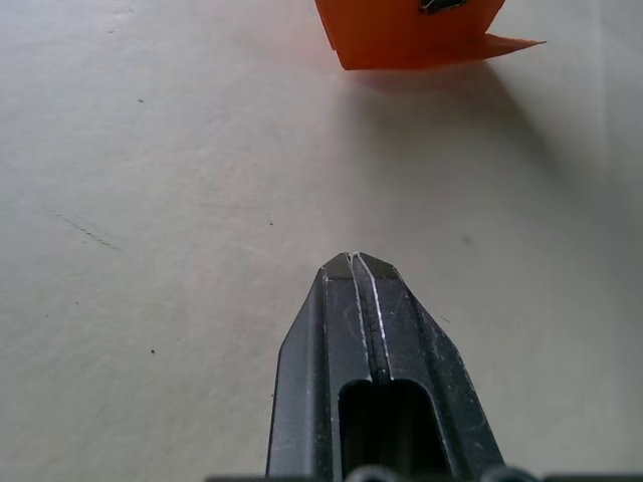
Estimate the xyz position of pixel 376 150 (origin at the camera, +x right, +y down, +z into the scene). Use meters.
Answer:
(0.023, -0.037, 0.164)

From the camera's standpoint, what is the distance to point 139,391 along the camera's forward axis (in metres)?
0.098

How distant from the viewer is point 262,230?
131 millimetres

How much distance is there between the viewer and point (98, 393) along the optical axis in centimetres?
9.5

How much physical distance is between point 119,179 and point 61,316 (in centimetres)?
4.7

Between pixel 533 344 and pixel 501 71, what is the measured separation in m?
0.163

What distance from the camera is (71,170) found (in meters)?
0.123

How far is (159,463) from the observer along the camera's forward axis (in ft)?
0.301

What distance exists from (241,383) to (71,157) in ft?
0.293

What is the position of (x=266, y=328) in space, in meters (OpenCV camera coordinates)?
(-0.016, 0.026, 0.115)

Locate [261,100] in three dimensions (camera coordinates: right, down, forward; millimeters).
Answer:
(-24, -56, 161)

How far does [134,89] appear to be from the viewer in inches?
5.74

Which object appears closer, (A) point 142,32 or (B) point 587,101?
(A) point 142,32

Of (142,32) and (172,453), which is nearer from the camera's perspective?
(172,453)

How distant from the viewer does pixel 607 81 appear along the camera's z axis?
0.839 feet

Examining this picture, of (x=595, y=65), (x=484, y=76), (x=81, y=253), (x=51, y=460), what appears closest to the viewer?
(x=51, y=460)

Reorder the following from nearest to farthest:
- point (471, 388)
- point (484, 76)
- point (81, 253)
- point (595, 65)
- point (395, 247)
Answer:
point (471, 388)
point (81, 253)
point (395, 247)
point (484, 76)
point (595, 65)

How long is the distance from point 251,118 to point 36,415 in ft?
0.379

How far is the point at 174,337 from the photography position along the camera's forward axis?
0.350 ft

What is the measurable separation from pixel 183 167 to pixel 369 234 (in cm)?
6.8

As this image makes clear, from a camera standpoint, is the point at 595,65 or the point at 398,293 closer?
the point at 398,293

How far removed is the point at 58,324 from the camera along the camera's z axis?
0.100 meters

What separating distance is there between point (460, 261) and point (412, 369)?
9.4 centimetres
